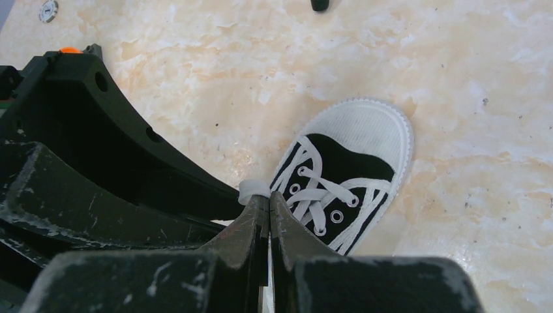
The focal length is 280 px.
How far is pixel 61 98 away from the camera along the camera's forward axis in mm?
103

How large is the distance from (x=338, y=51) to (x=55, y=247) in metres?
0.261

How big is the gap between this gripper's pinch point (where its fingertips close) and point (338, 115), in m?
0.101

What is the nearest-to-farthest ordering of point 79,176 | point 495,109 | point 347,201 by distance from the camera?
1. point 79,176
2. point 347,201
3. point 495,109

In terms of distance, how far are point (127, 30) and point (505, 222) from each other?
468 millimetres

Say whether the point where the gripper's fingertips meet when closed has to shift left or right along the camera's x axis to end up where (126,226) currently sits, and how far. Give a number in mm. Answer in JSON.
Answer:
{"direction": "left", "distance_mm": 50}

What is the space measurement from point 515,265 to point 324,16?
264 mm

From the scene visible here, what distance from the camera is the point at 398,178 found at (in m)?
0.202

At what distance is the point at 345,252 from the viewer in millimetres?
187

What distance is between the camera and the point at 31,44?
45.7cm

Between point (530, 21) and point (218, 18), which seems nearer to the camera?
point (530, 21)

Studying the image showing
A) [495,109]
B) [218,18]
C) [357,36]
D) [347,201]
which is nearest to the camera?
[347,201]

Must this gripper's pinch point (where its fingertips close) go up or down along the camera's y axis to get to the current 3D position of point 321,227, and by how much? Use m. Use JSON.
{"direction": "down", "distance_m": 0.026}

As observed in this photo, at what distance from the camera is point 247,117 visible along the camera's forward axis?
11.55 inches

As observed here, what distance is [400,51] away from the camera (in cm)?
25.1

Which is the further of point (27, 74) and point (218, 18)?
point (218, 18)

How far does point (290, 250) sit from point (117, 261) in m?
0.049

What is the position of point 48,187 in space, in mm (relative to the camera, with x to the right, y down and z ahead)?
(-63, 8, 77)

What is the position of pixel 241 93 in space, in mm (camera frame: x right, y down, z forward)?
(-37, -69, 301)

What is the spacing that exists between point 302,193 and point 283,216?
0.094 meters

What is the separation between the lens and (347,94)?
261mm

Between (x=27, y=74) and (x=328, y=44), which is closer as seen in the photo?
(x=27, y=74)

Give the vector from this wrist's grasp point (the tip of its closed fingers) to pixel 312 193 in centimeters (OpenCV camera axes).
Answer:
(2.9, 0.4, 4.9)

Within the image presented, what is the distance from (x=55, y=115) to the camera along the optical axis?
10.3cm

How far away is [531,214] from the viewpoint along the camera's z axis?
0.653 feet

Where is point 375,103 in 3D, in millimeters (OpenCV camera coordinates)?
(74, -41, 211)

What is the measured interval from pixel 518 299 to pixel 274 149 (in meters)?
0.216
